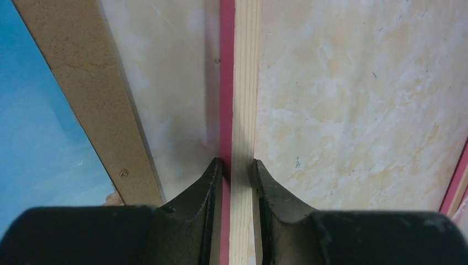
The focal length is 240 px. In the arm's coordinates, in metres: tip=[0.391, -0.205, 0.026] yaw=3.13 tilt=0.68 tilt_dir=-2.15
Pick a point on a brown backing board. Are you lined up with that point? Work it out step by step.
Brown backing board: at (64, 23)
Where the gripper would land, going straight down: (238, 163)
Error right in the image ≈ -0.078 m
Error up in the image ≈ 0.076 m
Image right, in the arm's axes = (cos(yaw), sin(yaw)) = (cos(3.13), sin(3.13)) = (-1.000, 0.012)
Image up, in the arm's axes = (-sin(yaw), cos(yaw)) = (-0.012, -1.000)
Move = error right · image right + error up · image up = -0.078 · (-1.000, 0.012) + 0.076 · (-0.012, -1.000) = (0.077, -0.077) m
New position = tip + move = (0.391, -0.205) + (0.077, -0.077) = (0.468, -0.282) m
Distance to move = √(0.077² + (-0.077)²) = 0.109 m
Lined up (within 0.02 m)? 0.109 ≥ 0.02, so no
